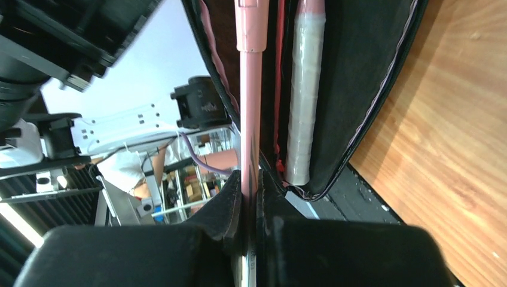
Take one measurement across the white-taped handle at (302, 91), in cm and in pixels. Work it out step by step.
Actual size: about 2.1 cm
Edge pixels: (291, 91), (317, 93)
Size in pixels = sqrt((317 - 291)^2 + (93 - 91)^2) = 26 px
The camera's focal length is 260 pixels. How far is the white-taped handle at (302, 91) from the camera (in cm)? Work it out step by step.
Distance = focal length * actual size / size in pixels = 260 * 2.1 / 26 = 21.0 cm
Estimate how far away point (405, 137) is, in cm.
19.3
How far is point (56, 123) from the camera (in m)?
0.430
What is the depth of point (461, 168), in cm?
15.7
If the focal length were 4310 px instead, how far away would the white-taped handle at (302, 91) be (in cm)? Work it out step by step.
Distance = focal length * actual size / size in pixels = 4310 * 2.1 / 26 = 348.1 cm
